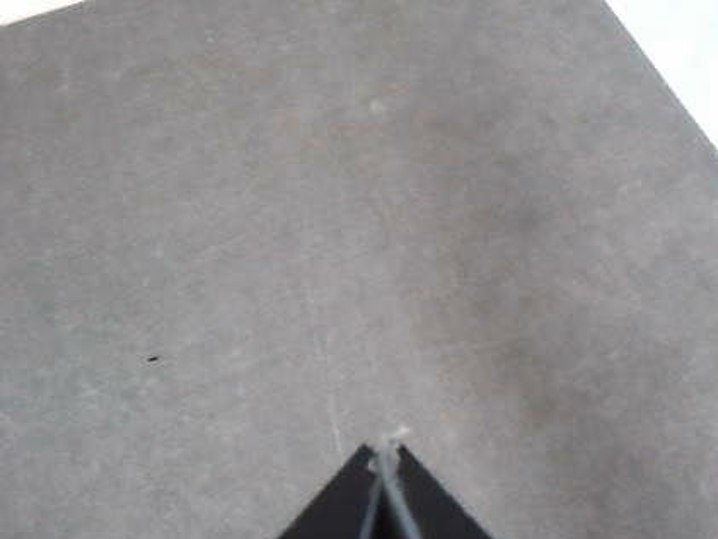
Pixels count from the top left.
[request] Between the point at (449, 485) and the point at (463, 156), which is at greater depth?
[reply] The point at (463, 156), by depth.
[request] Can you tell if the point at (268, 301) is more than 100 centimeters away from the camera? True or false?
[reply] False
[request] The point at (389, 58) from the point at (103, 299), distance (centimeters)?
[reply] Just about 24.4 centimeters.
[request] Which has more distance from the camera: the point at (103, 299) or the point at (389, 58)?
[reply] It would be the point at (389, 58).
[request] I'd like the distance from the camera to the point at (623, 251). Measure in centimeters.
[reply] About 45.4 centimeters.
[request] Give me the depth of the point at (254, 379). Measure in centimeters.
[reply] I'd estimate 42.2 centimeters.
